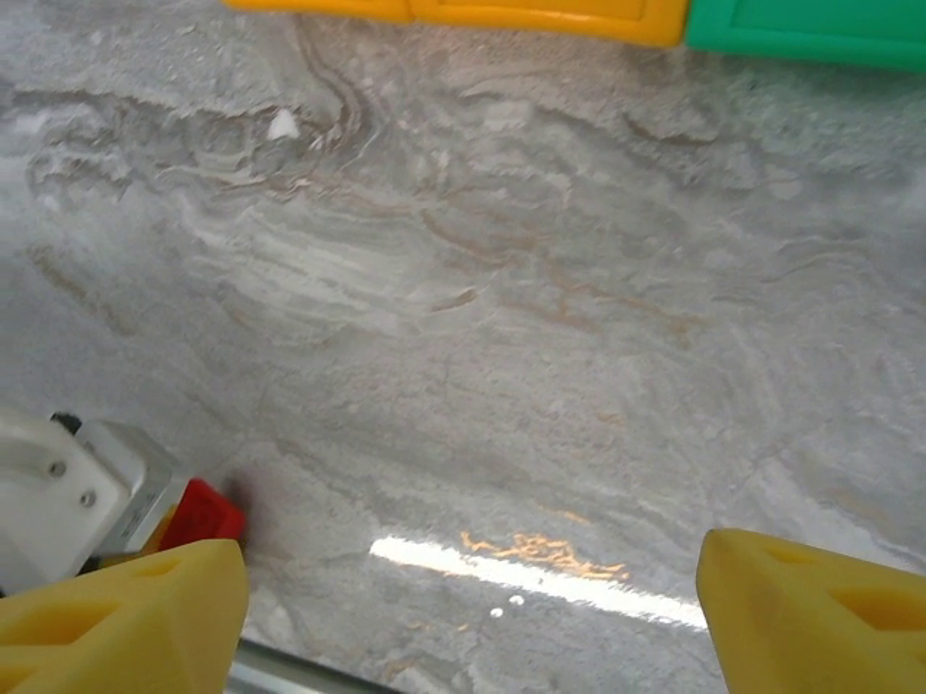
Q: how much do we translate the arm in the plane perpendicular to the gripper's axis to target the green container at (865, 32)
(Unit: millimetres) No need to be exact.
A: 132 right and 87 up
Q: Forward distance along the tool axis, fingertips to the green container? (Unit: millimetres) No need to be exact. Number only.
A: 142
